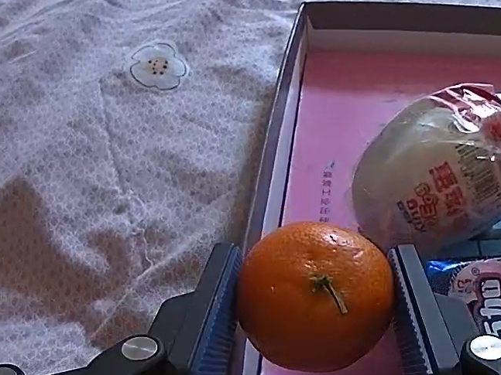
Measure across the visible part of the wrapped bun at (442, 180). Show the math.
Actual size ≈ 4.9 cm
Edge pixels: (399, 111), (476, 234)
Size in pixels = √((476 - 399)² + (234 - 111)²) = 145 px
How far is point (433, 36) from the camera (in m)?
0.266
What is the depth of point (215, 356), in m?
0.084
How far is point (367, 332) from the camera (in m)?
0.098
